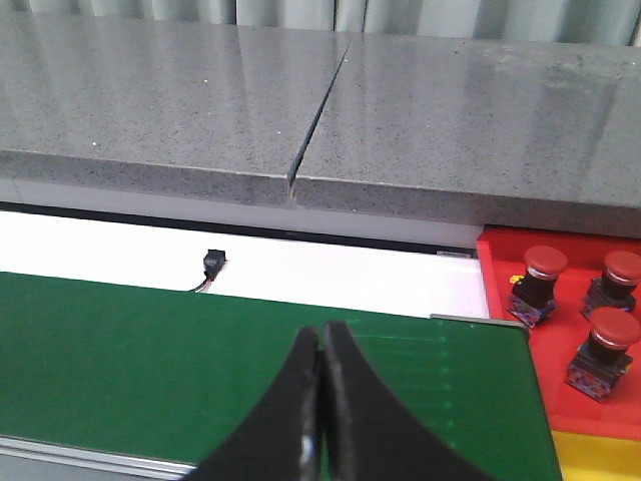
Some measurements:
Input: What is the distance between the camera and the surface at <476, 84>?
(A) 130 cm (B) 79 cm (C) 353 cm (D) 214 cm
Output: B
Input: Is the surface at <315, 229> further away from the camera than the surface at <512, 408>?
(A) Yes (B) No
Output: A
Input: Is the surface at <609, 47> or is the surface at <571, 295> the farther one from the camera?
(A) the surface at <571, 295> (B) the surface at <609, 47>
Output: B
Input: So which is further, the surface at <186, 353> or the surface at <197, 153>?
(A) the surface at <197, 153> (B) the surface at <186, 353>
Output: A
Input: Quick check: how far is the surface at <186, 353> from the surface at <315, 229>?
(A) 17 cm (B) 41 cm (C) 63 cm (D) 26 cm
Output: D
